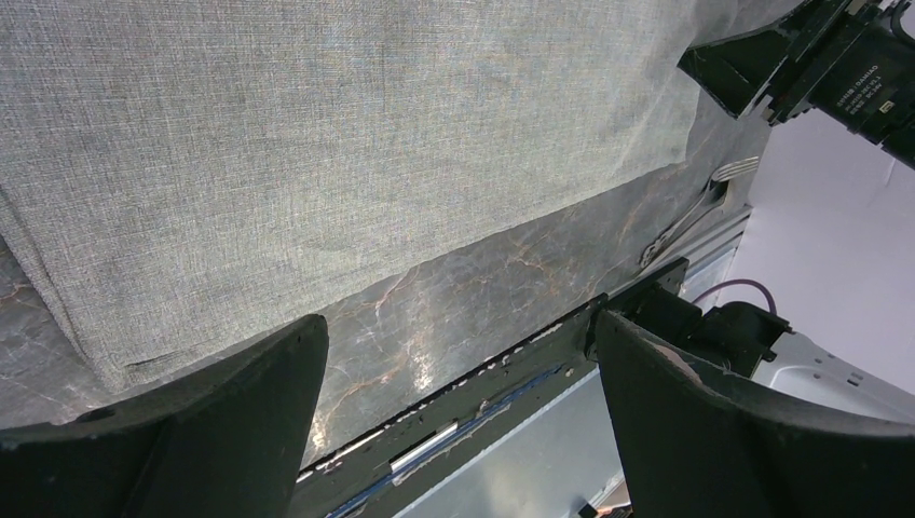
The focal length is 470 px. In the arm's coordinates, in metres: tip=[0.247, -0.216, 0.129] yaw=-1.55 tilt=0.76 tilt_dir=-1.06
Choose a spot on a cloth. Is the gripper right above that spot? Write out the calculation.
Cloth: at (261, 150)
Going straight down, the gripper lands at: (302, 201)
Error right in the picture ≈ -0.013 m
Error up in the picture ≈ 0.028 m
Picture right, in the arm's axes = (cos(yaw), sin(yaw)) = (cos(-1.55), sin(-1.55)) = (0.021, -1.000)
Picture up, in the arm's axes = (-sin(yaw), cos(yaw)) = (1.000, 0.021)
Move = error right · picture right + error up · picture up = -0.013 · (0.021, -1.000) + 0.028 · (1.000, 0.021) = (0.028, 0.014) m
Goal = tip + move = (0.247, -0.216) + (0.028, 0.014) = (0.275, -0.202) m
Length of the move = √(0.028² + 0.014²) = 0.031 m
Lined up (within 0.02 m)? 0.031 ≥ 0.02, so no
